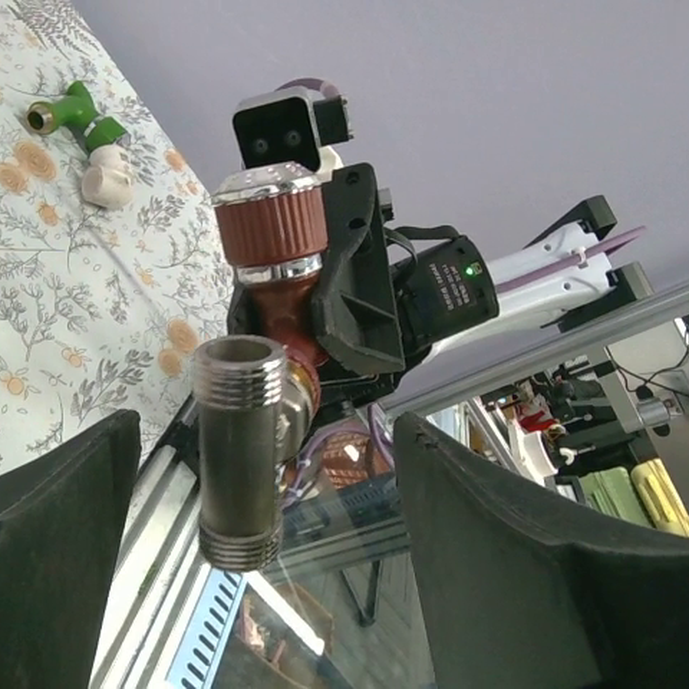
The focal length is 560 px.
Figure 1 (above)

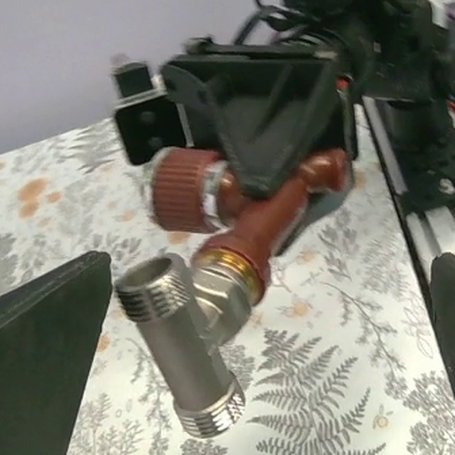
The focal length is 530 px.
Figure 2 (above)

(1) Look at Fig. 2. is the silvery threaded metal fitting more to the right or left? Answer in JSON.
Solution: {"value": "left"}
